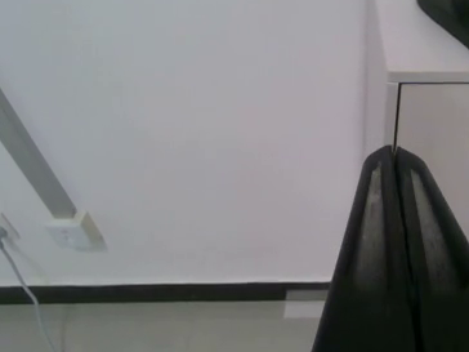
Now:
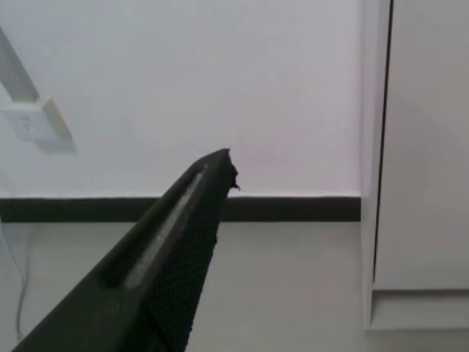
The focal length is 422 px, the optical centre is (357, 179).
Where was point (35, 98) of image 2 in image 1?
[73, 214]
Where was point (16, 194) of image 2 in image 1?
[50, 281]
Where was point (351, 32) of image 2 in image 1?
[352, 165]
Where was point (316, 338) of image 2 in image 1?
out of view
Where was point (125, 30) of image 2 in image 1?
[155, 165]
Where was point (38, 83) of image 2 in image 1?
[76, 201]
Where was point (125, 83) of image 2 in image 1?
[153, 202]
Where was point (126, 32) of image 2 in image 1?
[156, 167]
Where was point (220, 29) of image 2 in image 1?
[238, 164]
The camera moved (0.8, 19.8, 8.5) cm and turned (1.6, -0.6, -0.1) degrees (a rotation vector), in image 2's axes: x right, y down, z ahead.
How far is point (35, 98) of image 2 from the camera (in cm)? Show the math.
In image 1: (73, 214)
Lens distortion: small
With the camera's turn undone = (73, 214) rotated by (-1.6, 0.6, 0.1) degrees = (79, 225)
Shift in y = 225 − 98 = 127 px
Pixels from centre = 225 − 179 = 46 px
Depth = (focal length × move down − pixels from centre × move ahead) ÷ shift = (422 × 19.8 − 46 × 8.5) ÷ 127 = (8355.6 − 391) ÷ 127 = 7964.6 ÷ 127 = 62.7 cm
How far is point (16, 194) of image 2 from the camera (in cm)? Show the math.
In image 1: (50, 281)
Lens distortion: too large to triangulate
Depth ≈ 74.3 cm
